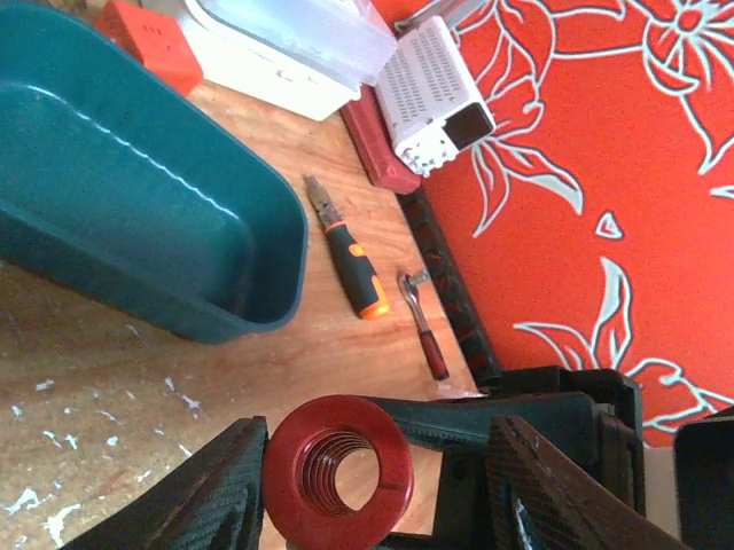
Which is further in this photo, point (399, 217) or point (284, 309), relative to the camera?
point (399, 217)

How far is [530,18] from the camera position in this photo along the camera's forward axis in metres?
0.699

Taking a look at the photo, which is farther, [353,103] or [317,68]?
[353,103]

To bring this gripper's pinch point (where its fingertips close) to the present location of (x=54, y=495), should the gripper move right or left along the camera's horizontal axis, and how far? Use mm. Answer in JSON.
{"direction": "left", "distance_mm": 169}

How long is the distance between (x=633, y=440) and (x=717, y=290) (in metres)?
0.560

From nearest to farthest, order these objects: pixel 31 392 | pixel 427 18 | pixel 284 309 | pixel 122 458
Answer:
pixel 31 392
pixel 122 458
pixel 284 309
pixel 427 18

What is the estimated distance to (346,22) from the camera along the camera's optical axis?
0.489 metres

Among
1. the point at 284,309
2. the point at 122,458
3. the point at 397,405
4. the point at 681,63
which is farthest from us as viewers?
the point at 681,63

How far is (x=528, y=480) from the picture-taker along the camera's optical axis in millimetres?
70

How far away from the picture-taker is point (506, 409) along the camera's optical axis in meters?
0.127

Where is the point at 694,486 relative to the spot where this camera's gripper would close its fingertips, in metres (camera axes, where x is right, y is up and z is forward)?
(0.082, -0.020, 0.019)

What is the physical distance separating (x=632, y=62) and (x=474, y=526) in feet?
2.267

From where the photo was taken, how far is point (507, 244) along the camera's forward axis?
0.731 m

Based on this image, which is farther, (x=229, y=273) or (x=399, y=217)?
(x=399, y=217)

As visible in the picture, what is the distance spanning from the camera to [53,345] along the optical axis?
0.854 feet

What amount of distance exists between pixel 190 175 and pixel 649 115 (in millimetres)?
601

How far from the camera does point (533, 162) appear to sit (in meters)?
0.704

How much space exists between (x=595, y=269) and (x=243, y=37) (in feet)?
1.816

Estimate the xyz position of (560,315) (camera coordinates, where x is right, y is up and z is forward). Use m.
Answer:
(0.285, -0.054, 0.686)

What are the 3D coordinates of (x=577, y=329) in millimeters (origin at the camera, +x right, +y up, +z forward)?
(306, -74, 672)

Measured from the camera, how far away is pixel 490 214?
2.443ft

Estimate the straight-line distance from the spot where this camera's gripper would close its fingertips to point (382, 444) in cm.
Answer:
0.7

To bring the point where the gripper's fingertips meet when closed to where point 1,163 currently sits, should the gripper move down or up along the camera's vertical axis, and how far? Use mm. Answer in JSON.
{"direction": "up", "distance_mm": 107}

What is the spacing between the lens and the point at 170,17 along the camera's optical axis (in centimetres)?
38.0

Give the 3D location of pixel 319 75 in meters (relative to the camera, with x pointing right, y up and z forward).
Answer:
(-0.066, 0.244, 0.527)

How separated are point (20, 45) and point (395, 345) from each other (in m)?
0.430

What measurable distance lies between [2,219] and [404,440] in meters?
0.240
